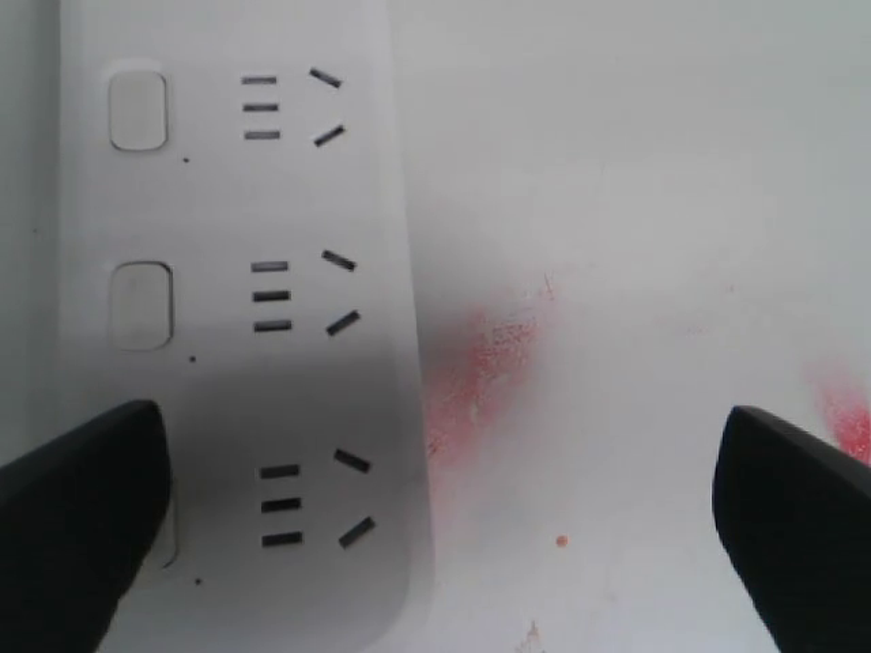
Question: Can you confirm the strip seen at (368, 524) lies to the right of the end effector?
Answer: No

